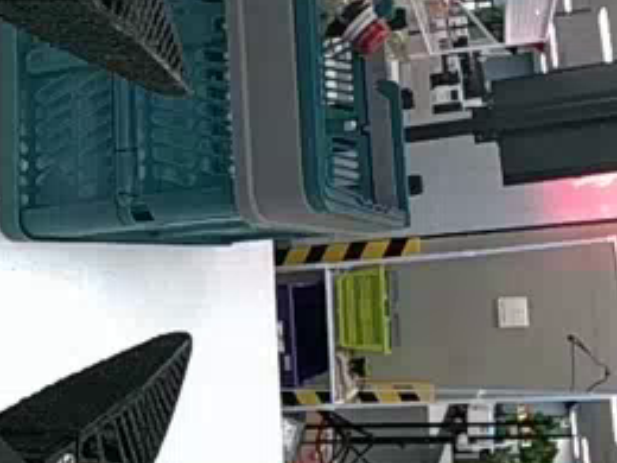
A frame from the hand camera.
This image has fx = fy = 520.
Prompt: Which one is less deep in the scene, the surface at (5, 214) or the crate @ (271, 81)?
Response: The crate @ (271, 81).

Prompt: I need to know if the bottle @ (347, 1) is closer than 0.26 m to the camera. Return a boolean.
Response: False

Prompt: Please determine how far apart the crate @ (271, 81) and the surface at (570, 74) are. Answer in metres. Roughly is fine.
Response: 1.5 m.

Prompt: What is the direct line distance between the bottle @ (347, 1) and the surface at (51, 264)? Answer in metres. Roughly is fine.
Response: 0.3 m.

Prompt: Depth estimate for the surface at (435, 378), please. Answer in metres. Roughly is fine.
Response: 2.2 m.

